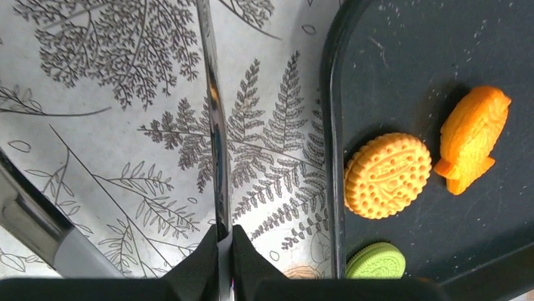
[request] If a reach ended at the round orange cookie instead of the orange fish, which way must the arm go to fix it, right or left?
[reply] right
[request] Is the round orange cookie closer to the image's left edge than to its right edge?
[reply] no
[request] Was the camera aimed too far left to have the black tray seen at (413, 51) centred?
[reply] yes
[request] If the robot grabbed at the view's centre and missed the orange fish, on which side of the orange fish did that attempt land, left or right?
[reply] left
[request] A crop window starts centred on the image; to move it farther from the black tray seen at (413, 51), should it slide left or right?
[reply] left
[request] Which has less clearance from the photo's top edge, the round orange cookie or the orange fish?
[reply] the orange fish
